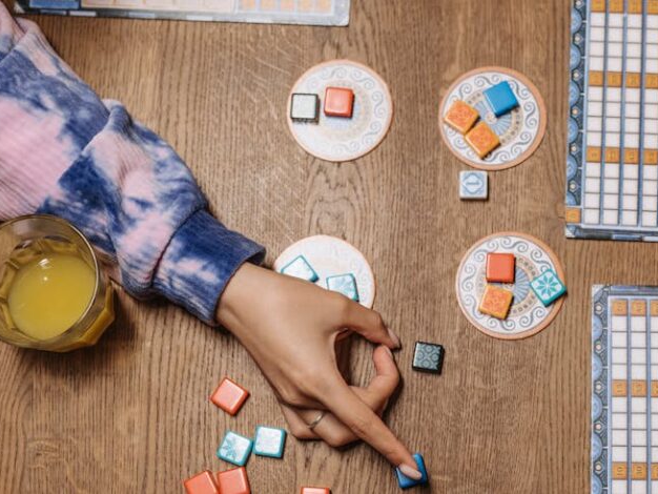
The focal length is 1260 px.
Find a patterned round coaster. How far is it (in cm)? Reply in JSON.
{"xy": [506, 126], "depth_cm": 89.1}
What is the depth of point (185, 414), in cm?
86.5
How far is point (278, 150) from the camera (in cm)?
88.6
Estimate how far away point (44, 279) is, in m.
0.84
